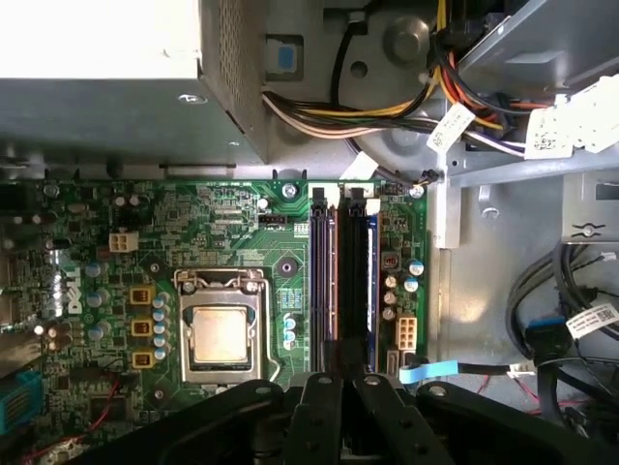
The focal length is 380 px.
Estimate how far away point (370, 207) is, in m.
0.198
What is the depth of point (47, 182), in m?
0.211
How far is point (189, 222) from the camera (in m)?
0.215
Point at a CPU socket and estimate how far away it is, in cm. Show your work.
Position in the image: (224, 300)
Edges: (221, 268), (221, 384)
Apparent size = 384 - 268 = 116 px
Physical size ≈ 6.7 cm
Depth = focal length × physical size / apparent size = 380 × 6.7 / 116 = 21.9 cm
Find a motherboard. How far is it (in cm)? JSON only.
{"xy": [164, 293], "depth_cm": 21.7}
